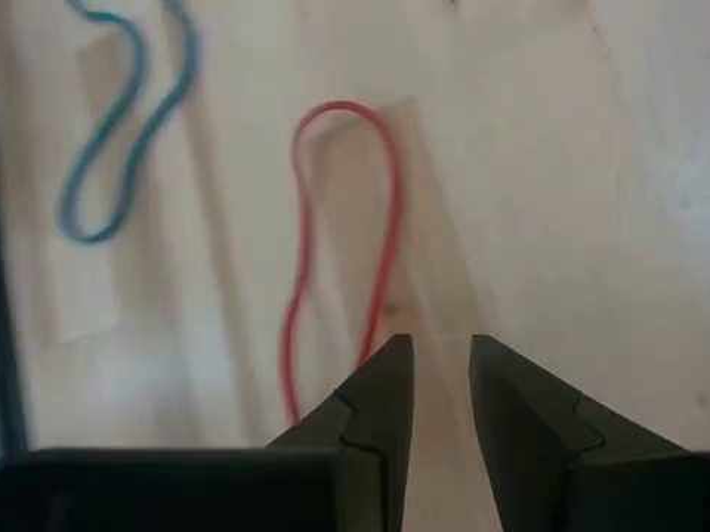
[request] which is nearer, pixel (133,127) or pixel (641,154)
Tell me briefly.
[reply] Between pixel (133,127) and pixel (641,154), the lens is nearest to pixel (641,154).
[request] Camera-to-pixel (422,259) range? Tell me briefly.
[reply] The distance from the camera to pixel (422,259) is 13.5 cm.
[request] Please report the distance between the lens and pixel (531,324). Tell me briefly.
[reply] Seen from the camera, pixel (531,324) lies at a depth of 12.1 cm.
